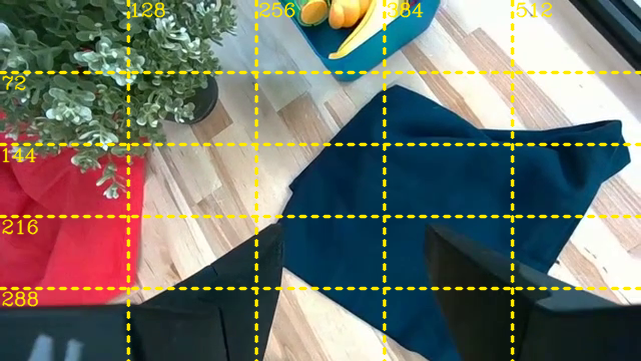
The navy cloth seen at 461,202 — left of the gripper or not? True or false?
False.
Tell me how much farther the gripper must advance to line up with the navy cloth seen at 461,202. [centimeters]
About 15.8 cm, forward only.
